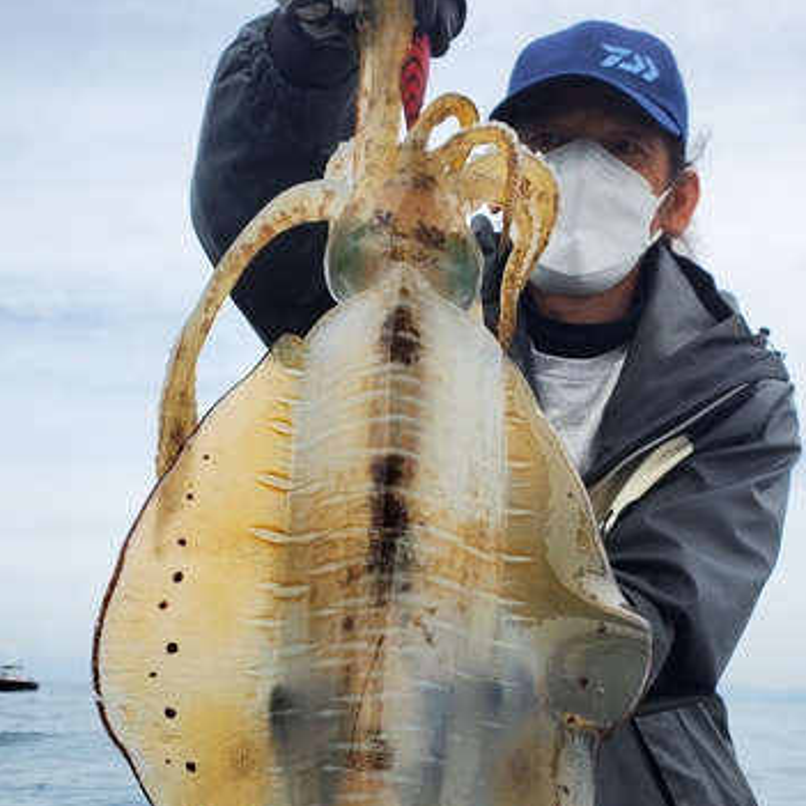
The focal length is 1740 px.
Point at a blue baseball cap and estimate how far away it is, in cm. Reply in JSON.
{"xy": [609, 67], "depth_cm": 174.9}
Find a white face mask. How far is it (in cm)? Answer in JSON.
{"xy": [595, 221], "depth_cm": 173.8}
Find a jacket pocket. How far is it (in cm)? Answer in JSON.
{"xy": [713, 800], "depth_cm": 172.3}
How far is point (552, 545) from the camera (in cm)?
112.6
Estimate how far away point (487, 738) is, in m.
1.113
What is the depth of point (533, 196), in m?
1.204
